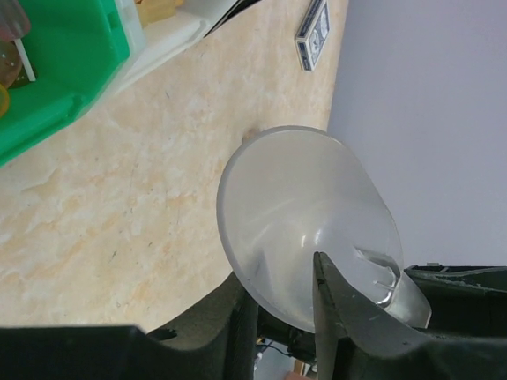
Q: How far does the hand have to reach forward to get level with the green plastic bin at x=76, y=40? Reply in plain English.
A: The green plastic bin at x=76, y=40 lies ahead of the gripper tips, along the gripper axis, by 9.4 centimetres.
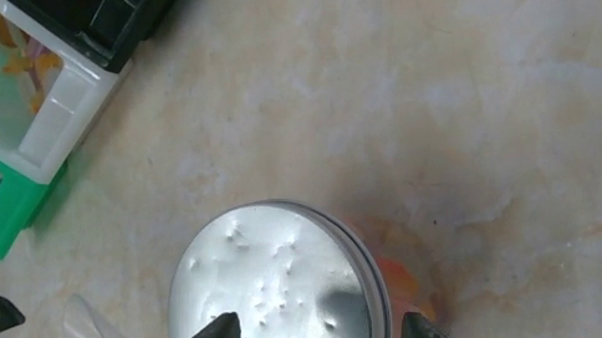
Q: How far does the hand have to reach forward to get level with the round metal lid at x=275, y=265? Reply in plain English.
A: The round metal lid at x=275, y=265 lies ahead of the gripper tips, along the gripper axis, by 3.0 centimetres.
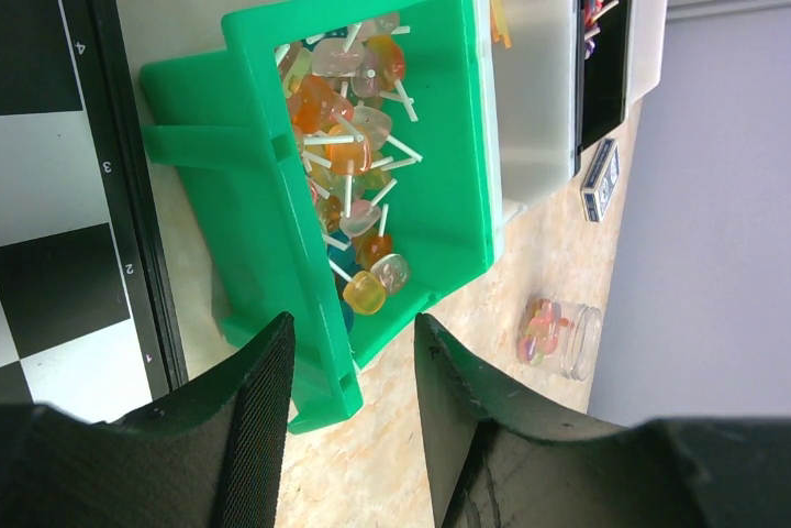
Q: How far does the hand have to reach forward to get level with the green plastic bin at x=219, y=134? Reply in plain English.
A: The green plastic bin at x=219, y=134 lies ahead of the gripper tips, along the gripper axis, by 3.8 centimetres.
